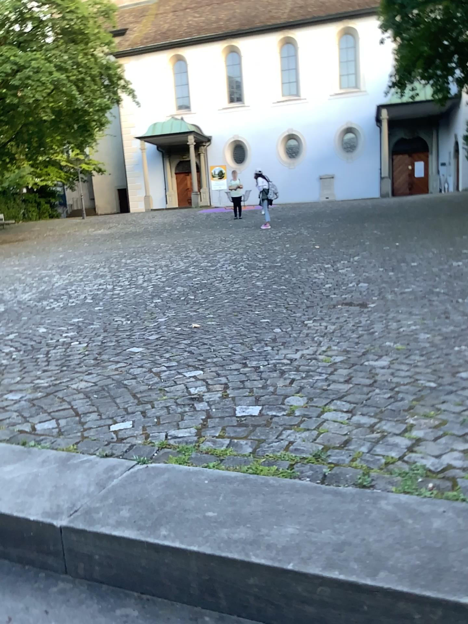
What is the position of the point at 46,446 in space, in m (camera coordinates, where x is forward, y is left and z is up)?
(1.81, 0.65, -0.49)

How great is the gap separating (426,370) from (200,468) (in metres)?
1.24

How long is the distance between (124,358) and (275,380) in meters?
1.04

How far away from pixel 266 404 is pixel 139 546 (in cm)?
94

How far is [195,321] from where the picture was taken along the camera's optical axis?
3.94 m

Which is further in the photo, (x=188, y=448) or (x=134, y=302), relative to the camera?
(x=134, y=302)

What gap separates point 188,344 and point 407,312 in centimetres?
159

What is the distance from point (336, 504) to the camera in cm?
126

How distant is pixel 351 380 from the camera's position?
2279 mm

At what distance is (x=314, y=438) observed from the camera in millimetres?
1672

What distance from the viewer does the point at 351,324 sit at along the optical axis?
347cm

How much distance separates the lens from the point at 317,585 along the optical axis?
1027 millimetres

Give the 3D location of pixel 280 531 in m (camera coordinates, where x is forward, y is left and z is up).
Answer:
(1.16, -0.11, -0.51)

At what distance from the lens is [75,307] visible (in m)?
4.88

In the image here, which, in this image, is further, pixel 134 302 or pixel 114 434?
pixel 134 302

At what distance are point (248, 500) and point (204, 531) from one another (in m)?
0.16

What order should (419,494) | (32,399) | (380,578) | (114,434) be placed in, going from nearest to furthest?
1. (380,578)
2. (419,494)
3. (114,434)
4. (32,399)

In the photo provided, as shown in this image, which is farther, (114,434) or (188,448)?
(114,434)

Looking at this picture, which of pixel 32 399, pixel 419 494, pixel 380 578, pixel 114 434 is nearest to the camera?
pixel 380 578

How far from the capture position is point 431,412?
1802 mm

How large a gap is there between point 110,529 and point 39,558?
0.80ft

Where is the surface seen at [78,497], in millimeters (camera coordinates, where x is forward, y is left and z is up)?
(1413, 424, -525)

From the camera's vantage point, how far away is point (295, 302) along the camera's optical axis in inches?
174
